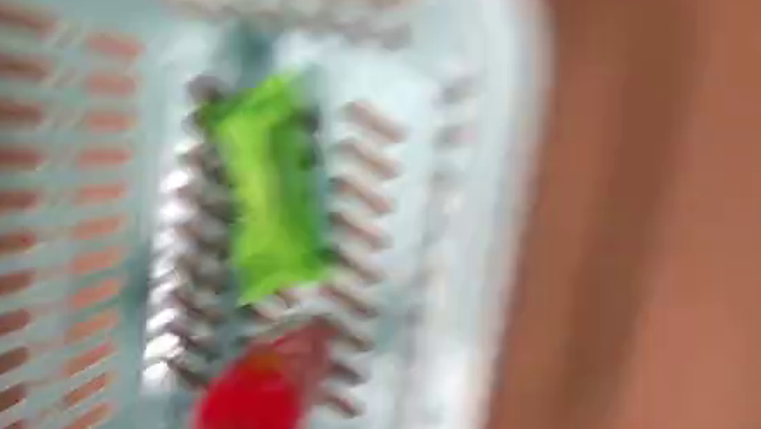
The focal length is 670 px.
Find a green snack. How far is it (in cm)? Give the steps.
Position in the image: (255, 128)
Edge pixels: (246, 92), (290, 285)
Apparent size = sqrt((290 - 246)^2 + (285 - 92)^2) = 198 px
True size: about 11.2 cm
Distance = focal length * true size / apparent size = 670 * 11.2 / 198 = 37.9 cm
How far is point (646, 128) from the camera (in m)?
0.393
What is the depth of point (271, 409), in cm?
29.8
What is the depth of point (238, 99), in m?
0.379
